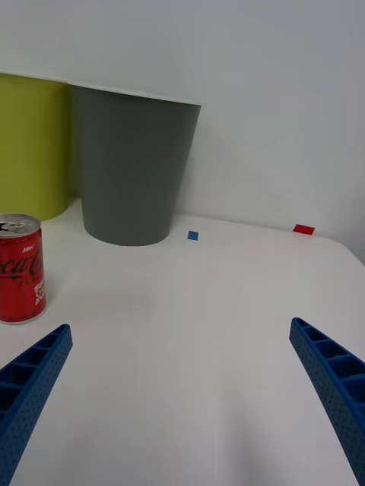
Width across the gray bin at 132,165, please.

16.7 cm.

Work out how far the can at 22,274 is from the camera's viewpoint.

28.1 cm.

camera to the gray bin at 132,165 distance pls

42.4 cm.

